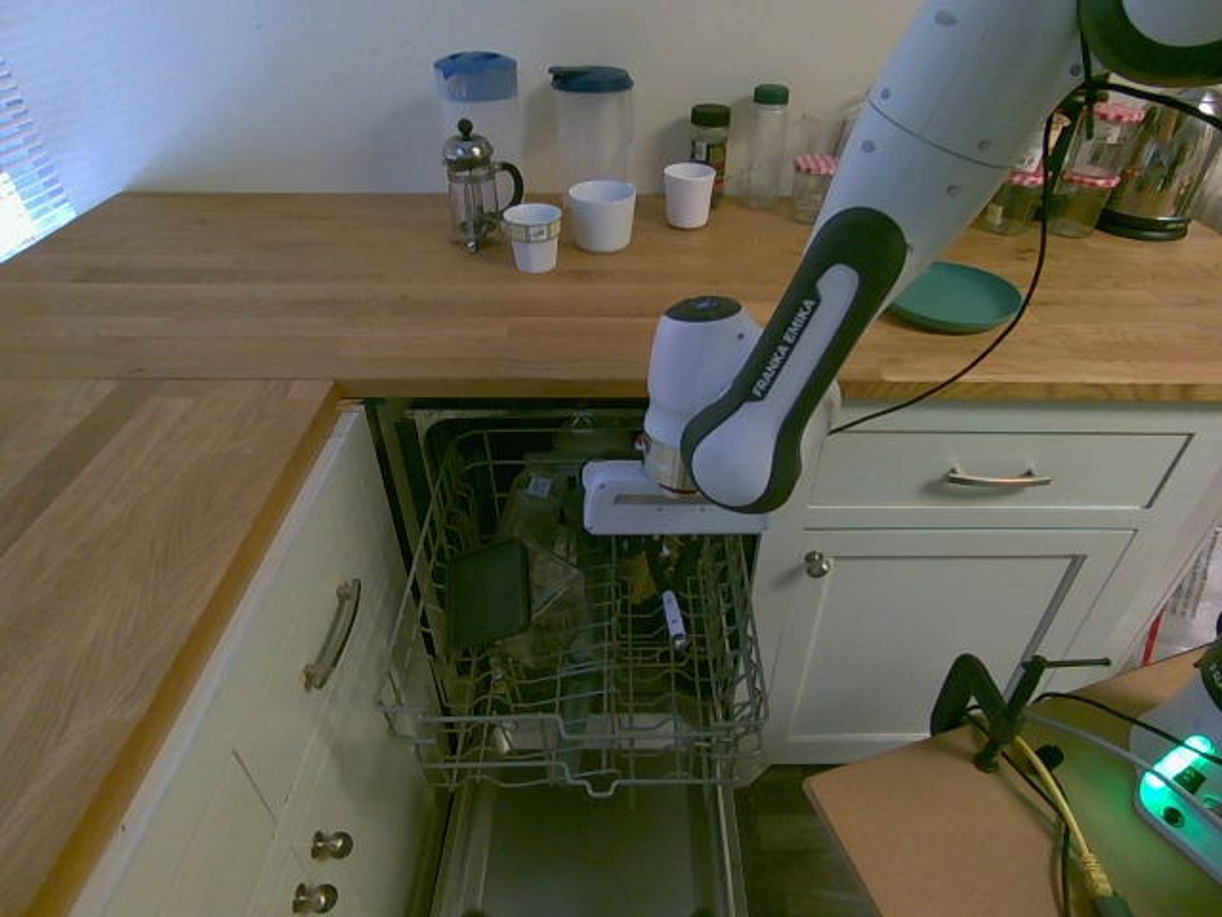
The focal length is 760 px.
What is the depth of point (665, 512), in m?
0.79
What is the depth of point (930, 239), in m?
0.52
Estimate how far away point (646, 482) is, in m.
0.77
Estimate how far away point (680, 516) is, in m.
0.79
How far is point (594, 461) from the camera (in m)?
0.77
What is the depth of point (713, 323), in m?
0.66
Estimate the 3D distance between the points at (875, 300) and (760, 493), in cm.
16.9
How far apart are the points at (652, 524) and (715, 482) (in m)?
0.20
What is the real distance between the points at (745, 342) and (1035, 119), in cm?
26.3
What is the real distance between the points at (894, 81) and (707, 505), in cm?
42.2
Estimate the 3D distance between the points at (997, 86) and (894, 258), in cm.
11.3
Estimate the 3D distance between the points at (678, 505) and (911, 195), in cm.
38.1
